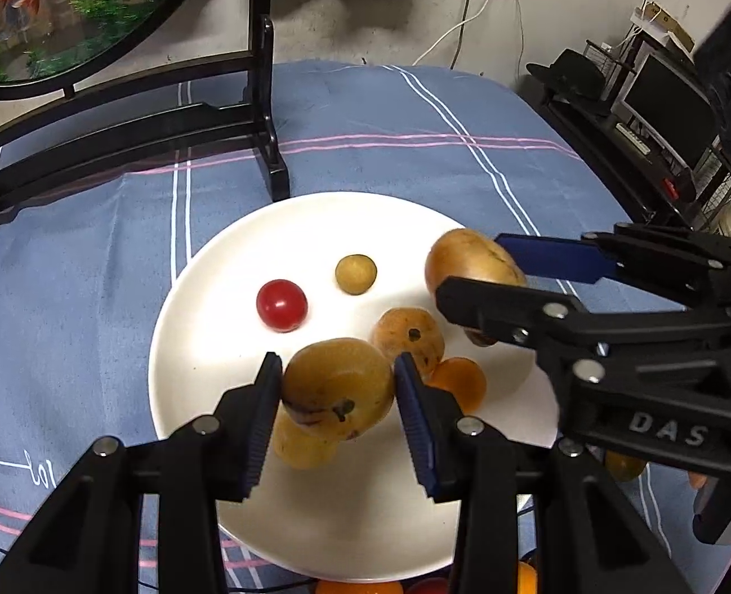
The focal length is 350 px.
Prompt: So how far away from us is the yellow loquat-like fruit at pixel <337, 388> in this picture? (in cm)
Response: 11.0 centimeters

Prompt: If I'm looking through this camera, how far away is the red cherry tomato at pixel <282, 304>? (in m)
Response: 0.200 meters

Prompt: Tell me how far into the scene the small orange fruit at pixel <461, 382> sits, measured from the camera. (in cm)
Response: 19.0 centimeters

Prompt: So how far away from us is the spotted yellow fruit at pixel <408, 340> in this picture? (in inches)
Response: 7.8 inches

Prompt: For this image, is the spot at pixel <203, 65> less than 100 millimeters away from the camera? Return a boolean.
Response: false

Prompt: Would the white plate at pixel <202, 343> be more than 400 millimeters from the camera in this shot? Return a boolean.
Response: false

